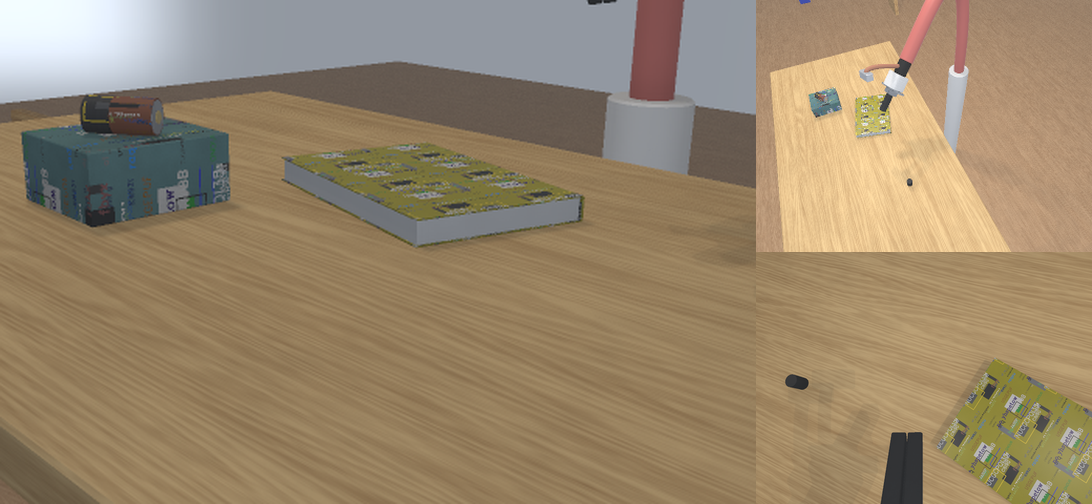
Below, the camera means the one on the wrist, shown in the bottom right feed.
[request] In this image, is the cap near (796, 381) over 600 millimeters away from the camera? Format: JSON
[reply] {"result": false}
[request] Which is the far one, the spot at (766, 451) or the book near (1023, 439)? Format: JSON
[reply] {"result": "spot at (766, 451)"}
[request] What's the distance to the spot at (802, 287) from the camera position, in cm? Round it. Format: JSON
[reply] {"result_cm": 36}
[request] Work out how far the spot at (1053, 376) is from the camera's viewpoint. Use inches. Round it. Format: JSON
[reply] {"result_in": 10}
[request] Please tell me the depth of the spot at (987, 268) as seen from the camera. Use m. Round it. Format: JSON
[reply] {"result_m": 0.31}
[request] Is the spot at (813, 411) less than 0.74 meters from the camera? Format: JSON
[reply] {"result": true}
